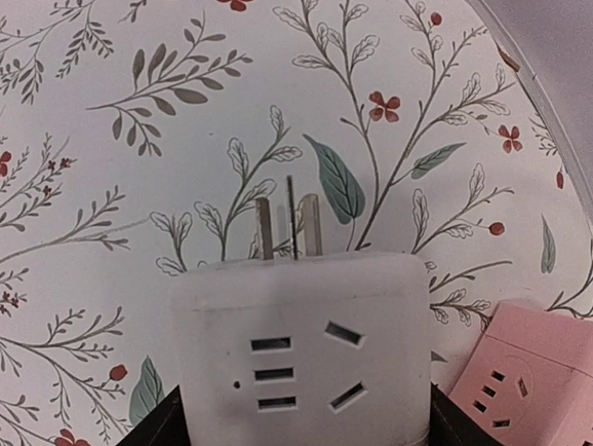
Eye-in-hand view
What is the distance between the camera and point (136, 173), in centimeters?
About 12 cm from the camera.
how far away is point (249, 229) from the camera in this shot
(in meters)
Somewhere near 0.12 m.
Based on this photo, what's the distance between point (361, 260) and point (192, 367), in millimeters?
My estimate is 41 mm.
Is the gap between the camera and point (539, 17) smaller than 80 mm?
nope
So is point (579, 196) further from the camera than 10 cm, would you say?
yep
